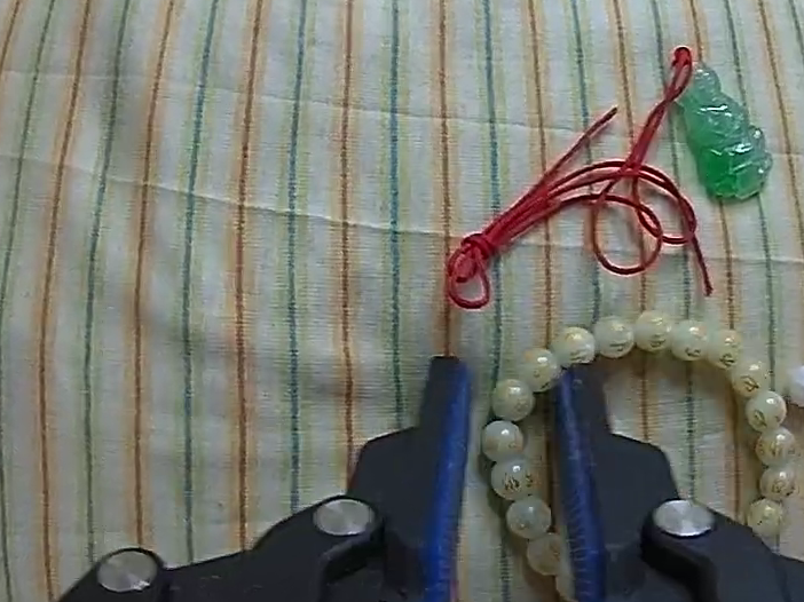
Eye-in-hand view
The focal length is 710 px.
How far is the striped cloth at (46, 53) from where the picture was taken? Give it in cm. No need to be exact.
12 cm
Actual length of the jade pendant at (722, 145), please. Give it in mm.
29 mm
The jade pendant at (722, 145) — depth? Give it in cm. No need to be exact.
14 cm
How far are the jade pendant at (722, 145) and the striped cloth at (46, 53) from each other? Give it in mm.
140 mm
